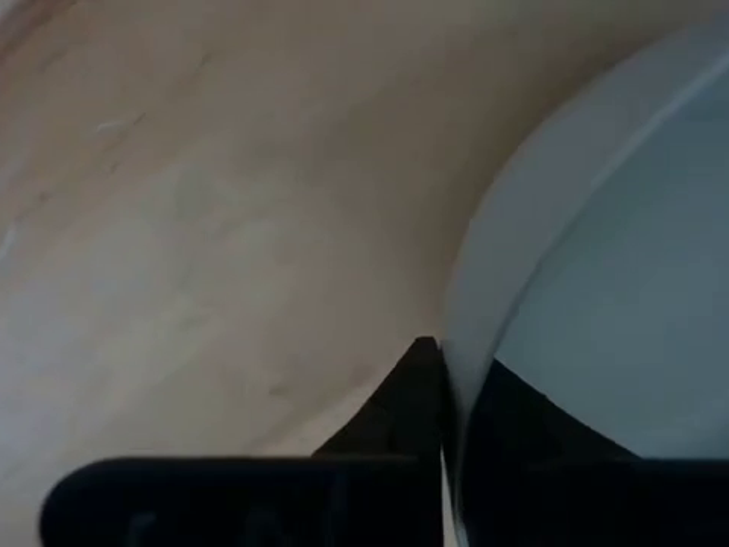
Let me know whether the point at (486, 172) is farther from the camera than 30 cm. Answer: no
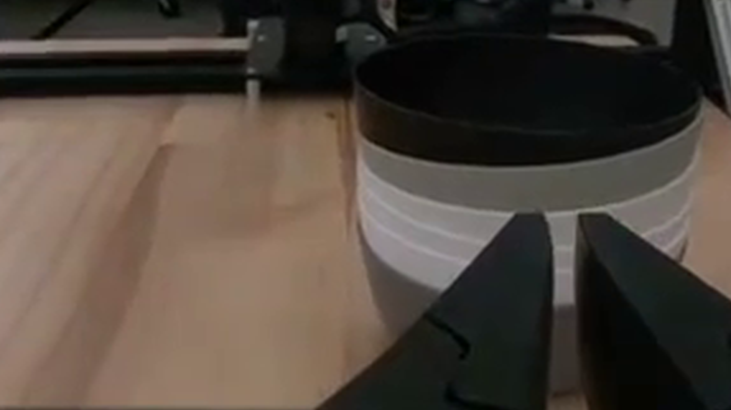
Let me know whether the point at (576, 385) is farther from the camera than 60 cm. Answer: no
